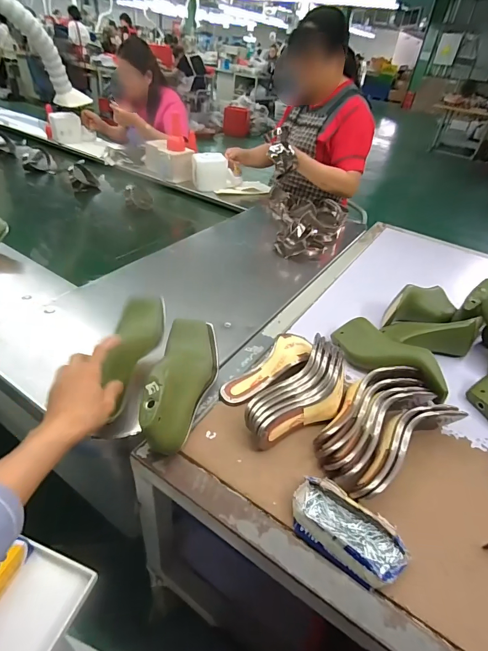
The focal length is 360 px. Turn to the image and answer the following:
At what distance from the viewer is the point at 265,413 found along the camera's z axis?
516mm

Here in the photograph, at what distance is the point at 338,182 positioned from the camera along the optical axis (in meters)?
1.38

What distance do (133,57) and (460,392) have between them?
1887 millimetres

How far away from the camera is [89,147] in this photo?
1616mm

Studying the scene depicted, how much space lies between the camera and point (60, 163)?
1.64 metres

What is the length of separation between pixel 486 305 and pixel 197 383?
2.019 feet

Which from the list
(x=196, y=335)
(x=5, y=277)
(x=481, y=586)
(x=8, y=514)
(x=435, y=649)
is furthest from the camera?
(x=5, y=277)

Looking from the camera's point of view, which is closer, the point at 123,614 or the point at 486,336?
the point at 486,336

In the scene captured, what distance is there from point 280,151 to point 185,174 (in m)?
0.39

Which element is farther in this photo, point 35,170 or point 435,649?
point 35,170

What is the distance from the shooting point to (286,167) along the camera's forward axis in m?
1.26

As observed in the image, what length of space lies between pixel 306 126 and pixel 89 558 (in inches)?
61.86

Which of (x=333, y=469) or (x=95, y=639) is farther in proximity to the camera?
(x=95, y=639)

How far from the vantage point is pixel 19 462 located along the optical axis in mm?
332

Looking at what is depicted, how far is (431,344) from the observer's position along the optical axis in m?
0.71

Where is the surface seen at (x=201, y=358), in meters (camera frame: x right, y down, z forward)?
(-0.069, 0.054, 0.579)

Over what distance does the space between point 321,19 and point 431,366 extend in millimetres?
1220

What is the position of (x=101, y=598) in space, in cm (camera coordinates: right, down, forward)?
(-35.0, 67.0, 87.8)

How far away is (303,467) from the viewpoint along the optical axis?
0.50 meters

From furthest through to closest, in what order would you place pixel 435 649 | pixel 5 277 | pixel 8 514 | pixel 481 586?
pixel 5 277 → pixel 481 586 → pixel 435 649 → pixel 8 514

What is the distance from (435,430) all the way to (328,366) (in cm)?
21.3

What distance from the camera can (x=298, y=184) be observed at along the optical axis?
57.44 inches

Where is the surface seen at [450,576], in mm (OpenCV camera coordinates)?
(246, 299, 426)
